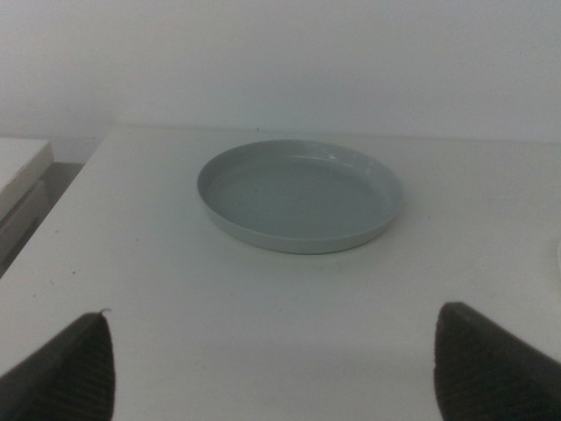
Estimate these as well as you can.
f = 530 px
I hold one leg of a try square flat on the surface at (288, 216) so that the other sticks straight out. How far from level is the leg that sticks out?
90 degrees.

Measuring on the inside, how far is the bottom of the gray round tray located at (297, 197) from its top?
1.8 cm.

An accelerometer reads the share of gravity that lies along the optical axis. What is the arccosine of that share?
58 degrees.

